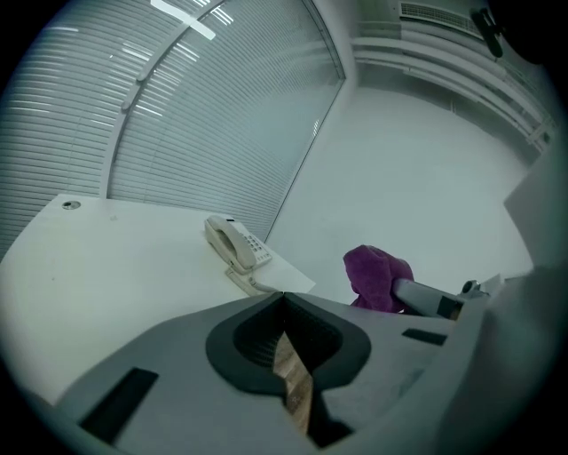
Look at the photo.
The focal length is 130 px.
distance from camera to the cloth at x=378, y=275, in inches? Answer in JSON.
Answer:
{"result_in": 5}
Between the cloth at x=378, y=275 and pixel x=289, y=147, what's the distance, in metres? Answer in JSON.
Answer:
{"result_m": 1.02}
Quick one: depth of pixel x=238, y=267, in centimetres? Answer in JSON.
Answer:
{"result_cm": 34}
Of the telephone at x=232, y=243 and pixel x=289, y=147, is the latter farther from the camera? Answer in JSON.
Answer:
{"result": true}
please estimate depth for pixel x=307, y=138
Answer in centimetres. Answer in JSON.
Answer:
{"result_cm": 99}
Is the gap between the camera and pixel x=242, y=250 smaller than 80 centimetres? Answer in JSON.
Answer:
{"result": true}
